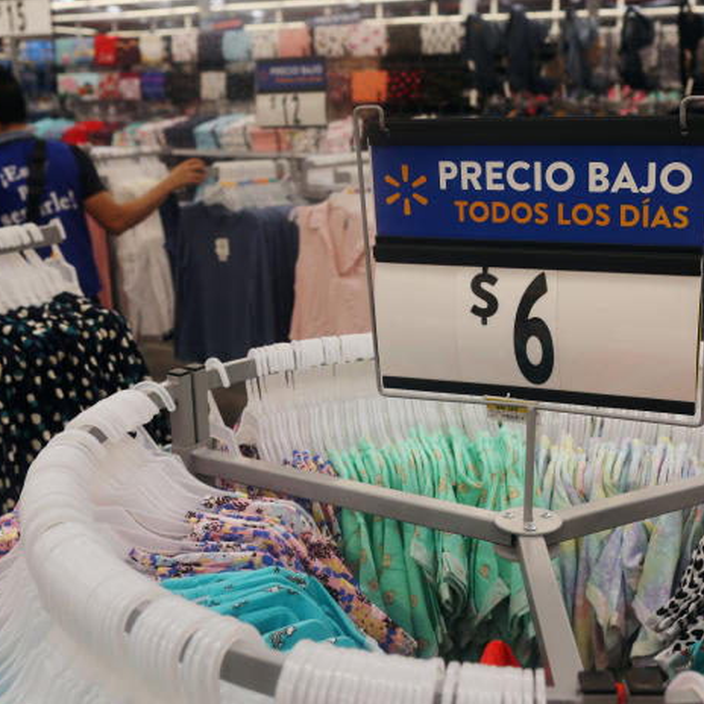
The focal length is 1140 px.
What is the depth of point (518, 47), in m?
4.909
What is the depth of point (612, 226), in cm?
100.8
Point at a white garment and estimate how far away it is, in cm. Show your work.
Pixel: (141, 252)
Opposite edges: (128, 160), (152, 337)
Size in the image = √((152 - 128)² + (337 - 160)²) = 179 px
True size ≈ 55.6 cm
Depth = focal length · true size / size in the image = 1140 · 55.6 / 179 = 354.1 cm
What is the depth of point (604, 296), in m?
1.020
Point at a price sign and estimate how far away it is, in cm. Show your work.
Pixel: (540, 260)
Opposite edges: (374, 248), (701, 272)
Size in the image = √((701 - 374)² + (272 - 248)²) = 328 px
True size ≈ 29.7 cm
Depth = focal length · true size / size in the image = 1140 · 29.7 / 328 = 103.2 cm
